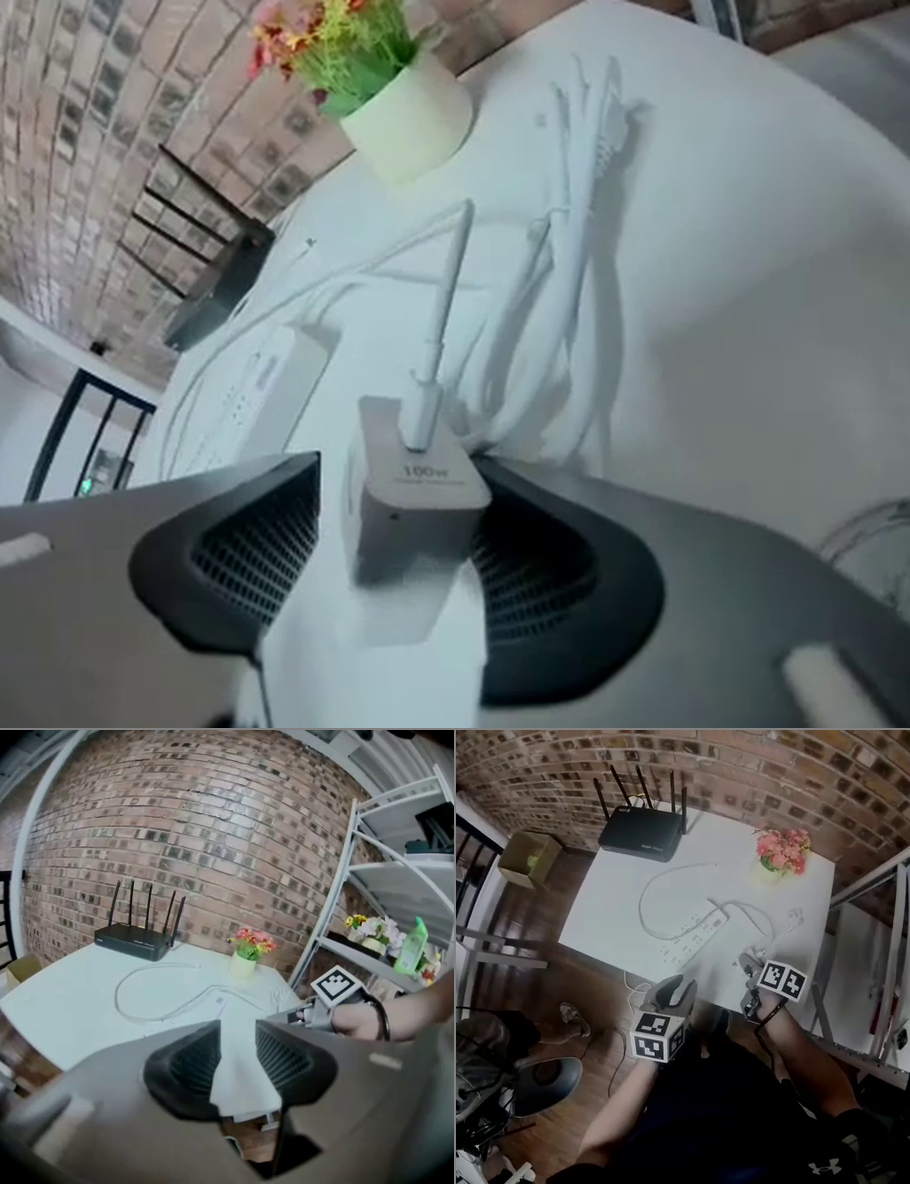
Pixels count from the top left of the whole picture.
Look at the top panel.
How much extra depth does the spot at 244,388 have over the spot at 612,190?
2.4 inches.
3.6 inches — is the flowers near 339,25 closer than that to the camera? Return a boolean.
False
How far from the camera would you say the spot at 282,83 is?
11.6 inches.
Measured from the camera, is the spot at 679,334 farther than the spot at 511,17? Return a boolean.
False
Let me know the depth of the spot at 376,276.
8.5 inches.
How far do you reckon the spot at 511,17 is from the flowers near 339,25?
10.1 inches.
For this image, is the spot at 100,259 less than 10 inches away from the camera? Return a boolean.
False
